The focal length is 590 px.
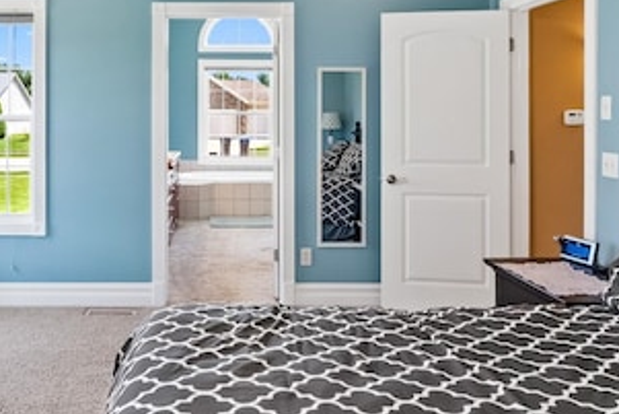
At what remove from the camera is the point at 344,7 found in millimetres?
3994

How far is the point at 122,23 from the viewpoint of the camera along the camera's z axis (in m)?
3.77

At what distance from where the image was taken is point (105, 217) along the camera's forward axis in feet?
13.0

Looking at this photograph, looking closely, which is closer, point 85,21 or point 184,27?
point 85,21

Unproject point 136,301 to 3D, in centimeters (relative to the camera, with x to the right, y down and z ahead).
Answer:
(-120, 64, 407)

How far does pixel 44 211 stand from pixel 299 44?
82.0 inches

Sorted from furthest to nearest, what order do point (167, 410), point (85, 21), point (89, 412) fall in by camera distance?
point (85, 21)
point (89, 412)
point (167, 410)

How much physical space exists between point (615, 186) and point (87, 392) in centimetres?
269

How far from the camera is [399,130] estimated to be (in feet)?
12.7

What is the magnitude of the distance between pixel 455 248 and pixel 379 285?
23.8 inches

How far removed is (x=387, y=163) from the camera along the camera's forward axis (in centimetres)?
391

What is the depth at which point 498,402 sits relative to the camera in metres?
1.47

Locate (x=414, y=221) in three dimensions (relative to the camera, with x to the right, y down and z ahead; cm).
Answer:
(64, 7, 395)

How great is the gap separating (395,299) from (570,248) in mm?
1201

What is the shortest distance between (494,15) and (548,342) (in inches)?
98.8

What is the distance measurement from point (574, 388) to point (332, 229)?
2.72 meters

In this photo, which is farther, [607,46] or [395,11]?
[395,11]

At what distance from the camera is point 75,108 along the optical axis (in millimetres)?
3815

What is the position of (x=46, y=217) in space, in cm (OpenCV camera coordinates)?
(-181, 7, 390)

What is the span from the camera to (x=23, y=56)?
378 centimetres

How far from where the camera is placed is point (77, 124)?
3836 millimetres

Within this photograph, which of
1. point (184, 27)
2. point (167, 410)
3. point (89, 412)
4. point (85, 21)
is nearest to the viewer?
point (167, 410)

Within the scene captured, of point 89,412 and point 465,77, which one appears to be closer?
point 89,412
